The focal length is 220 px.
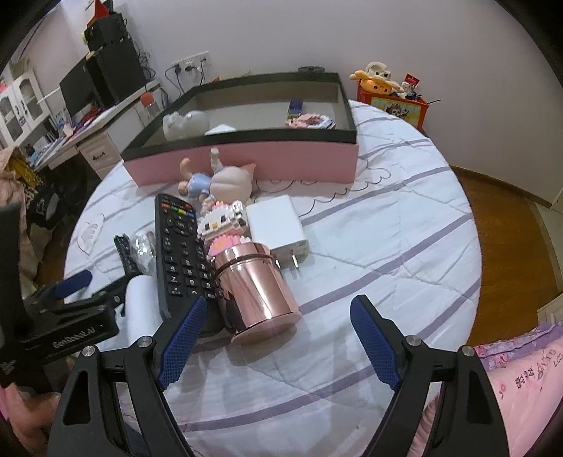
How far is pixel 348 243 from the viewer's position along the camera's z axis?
0.167 metres

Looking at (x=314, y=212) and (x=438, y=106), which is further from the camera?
(x=438, y=106)

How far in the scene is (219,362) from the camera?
127mm

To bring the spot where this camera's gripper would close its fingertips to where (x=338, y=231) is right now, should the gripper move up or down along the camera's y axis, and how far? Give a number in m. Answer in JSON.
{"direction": "up", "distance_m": 0.044}

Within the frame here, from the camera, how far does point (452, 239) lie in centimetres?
15.3

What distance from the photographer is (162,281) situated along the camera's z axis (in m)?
0.120

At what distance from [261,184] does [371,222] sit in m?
0.114

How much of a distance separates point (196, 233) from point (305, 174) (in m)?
0.117

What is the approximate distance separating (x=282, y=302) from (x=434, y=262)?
0.132 meters

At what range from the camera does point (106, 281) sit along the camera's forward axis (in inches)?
6.82

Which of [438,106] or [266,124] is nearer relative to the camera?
[266,124]

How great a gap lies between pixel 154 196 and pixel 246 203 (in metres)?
0.129

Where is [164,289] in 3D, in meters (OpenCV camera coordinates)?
(-0.068, 0.029, 0.116)

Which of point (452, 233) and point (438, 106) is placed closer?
point (452, 233)

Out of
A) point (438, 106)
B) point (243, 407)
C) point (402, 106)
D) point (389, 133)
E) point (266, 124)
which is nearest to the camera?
point (243, 407)

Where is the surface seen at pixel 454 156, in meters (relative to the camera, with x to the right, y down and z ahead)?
(1.219, -0.582, 1.040)

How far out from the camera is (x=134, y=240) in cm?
18.7

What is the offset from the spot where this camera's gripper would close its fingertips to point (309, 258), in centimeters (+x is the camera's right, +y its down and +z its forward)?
(2.3, -2.3, 3.5)

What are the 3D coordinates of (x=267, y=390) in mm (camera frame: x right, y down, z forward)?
(-6, 95, 114)

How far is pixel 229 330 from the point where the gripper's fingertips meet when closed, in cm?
3.5

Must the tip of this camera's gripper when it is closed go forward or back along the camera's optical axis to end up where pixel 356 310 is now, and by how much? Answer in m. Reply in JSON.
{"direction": "back", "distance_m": 0.023}

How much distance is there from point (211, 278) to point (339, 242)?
0.333 ft

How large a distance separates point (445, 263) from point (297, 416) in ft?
0.534

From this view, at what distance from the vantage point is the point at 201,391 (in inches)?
4.54

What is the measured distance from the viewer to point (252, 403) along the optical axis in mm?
109

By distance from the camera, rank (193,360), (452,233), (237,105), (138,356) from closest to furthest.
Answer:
(138,356) < (193,360) < (452,233) < (237,105)

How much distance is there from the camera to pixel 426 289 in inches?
5.28
